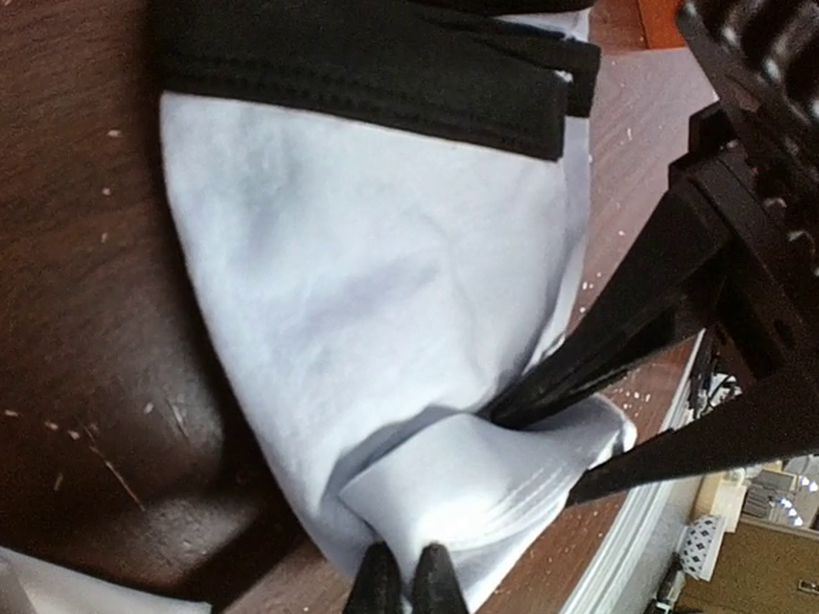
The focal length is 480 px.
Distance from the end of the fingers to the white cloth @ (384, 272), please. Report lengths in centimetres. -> Something like 6.2 cm.
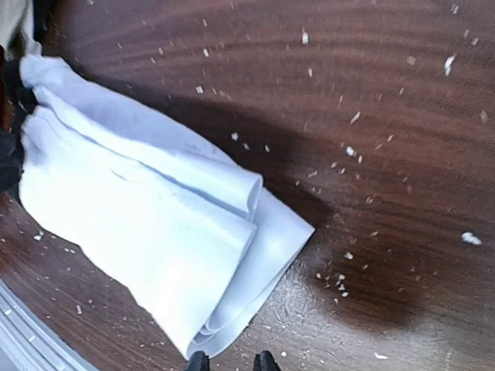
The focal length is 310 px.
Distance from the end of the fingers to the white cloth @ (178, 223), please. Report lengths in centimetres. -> Something like 5.5 cm.
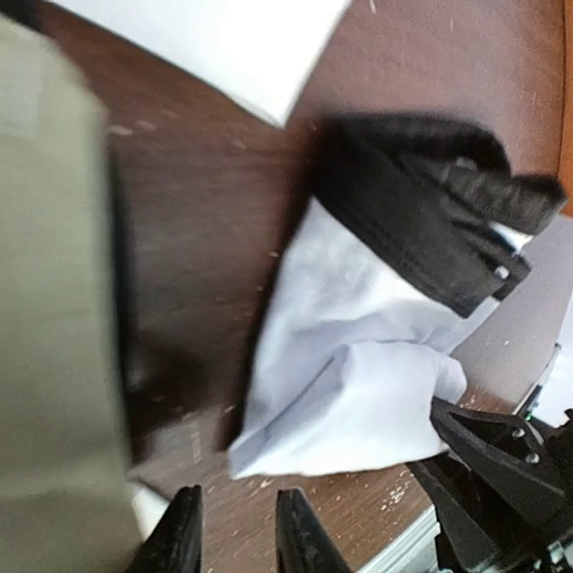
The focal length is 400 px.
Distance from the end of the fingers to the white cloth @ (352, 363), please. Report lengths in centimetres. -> Something like 4.6 cm.
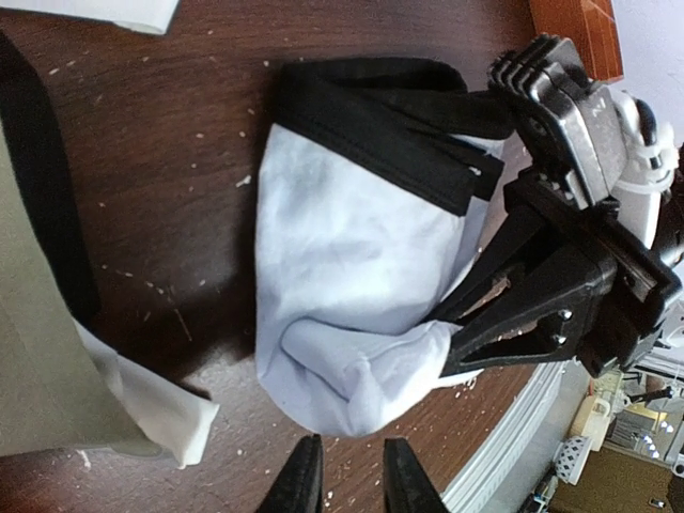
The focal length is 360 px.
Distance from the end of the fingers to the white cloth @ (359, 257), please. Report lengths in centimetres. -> Something like 6.4 cm.
